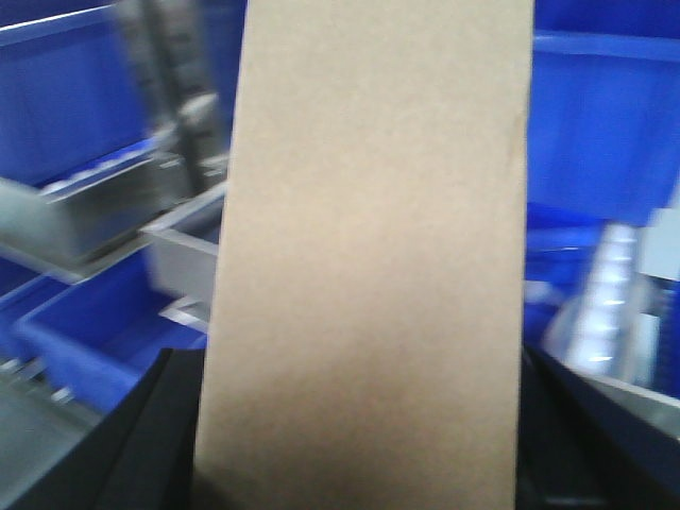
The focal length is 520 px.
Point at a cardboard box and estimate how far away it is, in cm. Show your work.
Pixel: (372, 244)
Edges: (220, 249), (522, 260)
Apparent span = sqrt((522 - 220)^2 + (260 - 249)^2) = 302 px
Physical span ≈ 4.8 cm
Depth = focal length * physical span / apparent span = 520 * 4.8 / 302 = 8.3 cm
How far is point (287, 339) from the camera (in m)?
0.083
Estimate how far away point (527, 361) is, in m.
0.102
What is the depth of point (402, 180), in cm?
8.2
